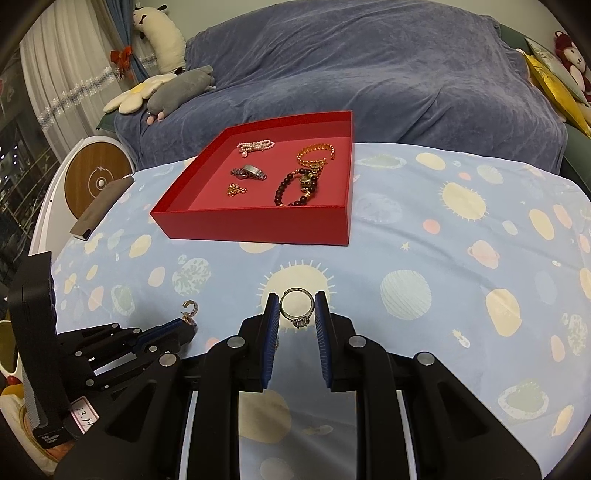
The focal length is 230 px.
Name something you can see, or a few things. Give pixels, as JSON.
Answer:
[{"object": "small gold chain", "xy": [236, 189]}, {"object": "dark bead bracelet", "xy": [296, 188]}, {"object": "silver ring", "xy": [297, 307]}]

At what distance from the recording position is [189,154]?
925 mm

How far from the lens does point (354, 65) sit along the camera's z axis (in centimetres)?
77.0

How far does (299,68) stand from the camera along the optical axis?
2.844ft

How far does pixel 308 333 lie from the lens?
0.555 feet

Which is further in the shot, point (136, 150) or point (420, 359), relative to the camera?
point (136, 150)

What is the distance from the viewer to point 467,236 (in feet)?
0.623

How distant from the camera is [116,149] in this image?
88.0cm

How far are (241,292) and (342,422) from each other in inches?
5.71

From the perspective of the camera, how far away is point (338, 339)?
0.083 m

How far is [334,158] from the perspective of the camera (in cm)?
31.8

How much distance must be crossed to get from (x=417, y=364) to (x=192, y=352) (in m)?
0.185

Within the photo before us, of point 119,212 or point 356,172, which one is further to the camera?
point 119,212

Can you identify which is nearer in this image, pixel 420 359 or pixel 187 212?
pixel 420 359

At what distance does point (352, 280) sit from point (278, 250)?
8.1 centimetres

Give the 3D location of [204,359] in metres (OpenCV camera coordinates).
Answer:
(-0.033, 0.043, 0.069)

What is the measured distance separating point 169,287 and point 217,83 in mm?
1391

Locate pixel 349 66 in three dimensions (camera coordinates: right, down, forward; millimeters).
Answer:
(240, -777, 779)
